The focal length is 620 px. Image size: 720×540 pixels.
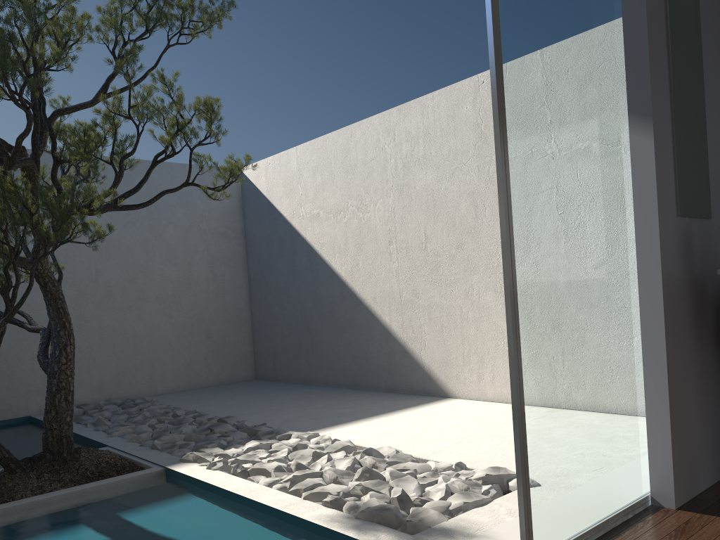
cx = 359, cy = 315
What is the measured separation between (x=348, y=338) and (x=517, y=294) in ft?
15.3

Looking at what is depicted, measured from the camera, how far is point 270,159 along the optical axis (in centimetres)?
755

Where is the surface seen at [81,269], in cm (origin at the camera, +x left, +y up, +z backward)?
(303, 49, -676)

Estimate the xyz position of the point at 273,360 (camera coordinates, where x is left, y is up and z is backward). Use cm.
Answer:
(109, -57, -783)

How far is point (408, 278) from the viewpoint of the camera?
19.5 feet

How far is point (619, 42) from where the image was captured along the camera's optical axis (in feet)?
8.50

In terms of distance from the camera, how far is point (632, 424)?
2581 millimetres

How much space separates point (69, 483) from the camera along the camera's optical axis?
3655mm

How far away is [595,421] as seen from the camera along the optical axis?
7.83 ft

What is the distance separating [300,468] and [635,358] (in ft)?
6.24

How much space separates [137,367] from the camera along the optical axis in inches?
281

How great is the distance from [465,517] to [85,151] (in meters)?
2.73

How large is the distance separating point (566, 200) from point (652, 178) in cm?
52

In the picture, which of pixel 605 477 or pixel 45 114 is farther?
pixel 45 114

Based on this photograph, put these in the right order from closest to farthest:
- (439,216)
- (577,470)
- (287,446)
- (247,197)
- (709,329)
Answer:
(577,470) < (709,329) < (287,446) < (439,216) < (247,197)

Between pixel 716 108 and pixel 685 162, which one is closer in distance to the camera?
pixel 685 162

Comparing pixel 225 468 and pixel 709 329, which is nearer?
pixel 709 329

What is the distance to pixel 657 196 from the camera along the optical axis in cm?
253

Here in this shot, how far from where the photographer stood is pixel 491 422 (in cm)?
451

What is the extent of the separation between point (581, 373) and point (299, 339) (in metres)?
5.28

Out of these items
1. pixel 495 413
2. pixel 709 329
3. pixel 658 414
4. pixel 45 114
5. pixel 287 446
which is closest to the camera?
pixel 658 414

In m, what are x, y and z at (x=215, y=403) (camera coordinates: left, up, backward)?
(1.47, -0.90, -6.34)

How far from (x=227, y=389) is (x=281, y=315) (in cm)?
109
